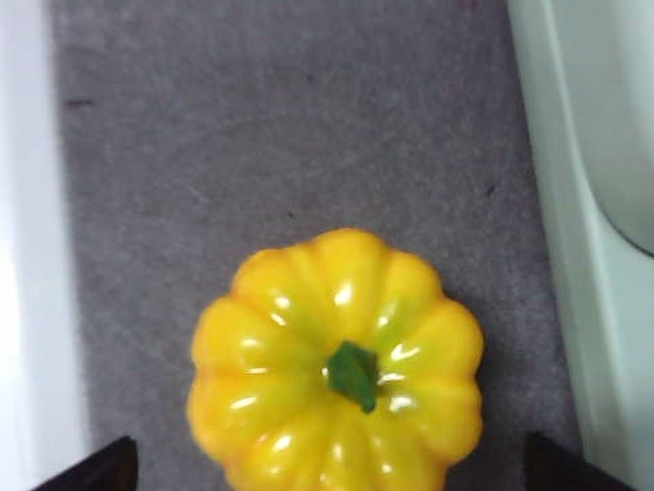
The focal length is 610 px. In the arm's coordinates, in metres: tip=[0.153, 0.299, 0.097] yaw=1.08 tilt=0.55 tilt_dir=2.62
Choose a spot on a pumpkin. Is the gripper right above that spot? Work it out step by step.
Pumpkin: at (337, 379)
Where the gripper would land: (331, 449)
Offset right in the picture: about 0.000 m
Offset up in the picture: about 0.016 m
Picture right, in the arm's axes = (cos(yaw), sin(yaw)) = (cos(1.08), sin(1.08)) = (0.471, 0.882)
Picture up, in the arm's axes = (-sin(yaw), cos(yaw)) = (-0.882, 0.471)
Move = offset right * picture right + offset up * picture up = 0.000 * (0.471, 0.882) + 0.016 * (-0.882, 0.471) = (-0.014, 0.008) m
New position = tip + move = (0.153, 0.299) + (-0.014, 0.008) = (0.139, 0.307) m
Distance to move = sqrt((-0.014)^2 + 0.008^2) = 0.016 m
Lined up (within 0.02 m)? 0.016 < 0.02, so yes
